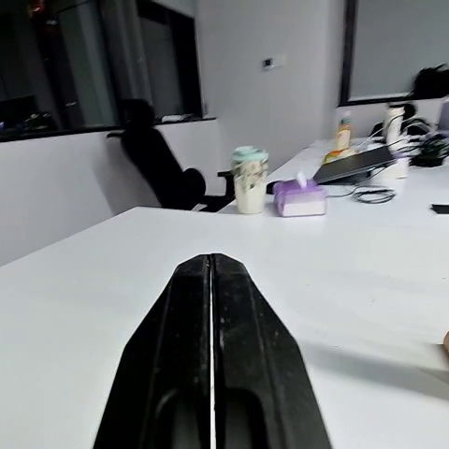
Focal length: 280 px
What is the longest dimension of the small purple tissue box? 4.3 inches
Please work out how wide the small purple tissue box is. 2.7 inches
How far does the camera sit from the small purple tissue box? 24.8 inches
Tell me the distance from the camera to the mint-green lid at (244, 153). 25.1 inches
